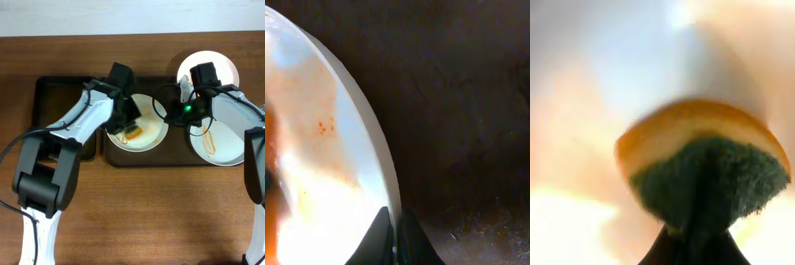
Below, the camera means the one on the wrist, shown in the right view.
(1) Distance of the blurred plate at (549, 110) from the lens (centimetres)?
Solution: Roughly 7.6 cm.
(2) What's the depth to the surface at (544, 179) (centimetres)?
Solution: 8.3 cm or so.
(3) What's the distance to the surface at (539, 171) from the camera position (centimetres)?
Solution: Roughly 8.2 cm from the viewpoint.
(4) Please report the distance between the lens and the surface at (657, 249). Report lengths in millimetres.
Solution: Around 64 mm.
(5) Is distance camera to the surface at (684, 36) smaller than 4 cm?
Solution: No
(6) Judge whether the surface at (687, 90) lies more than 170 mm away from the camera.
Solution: No
